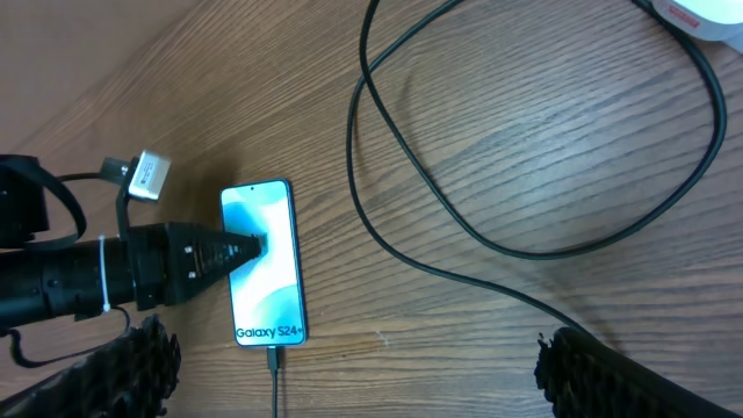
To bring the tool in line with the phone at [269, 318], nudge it left.
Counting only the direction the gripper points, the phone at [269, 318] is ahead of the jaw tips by 218 millimeters.
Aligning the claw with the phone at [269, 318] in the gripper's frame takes 98 millimeters to the left and 182 millimeters down.
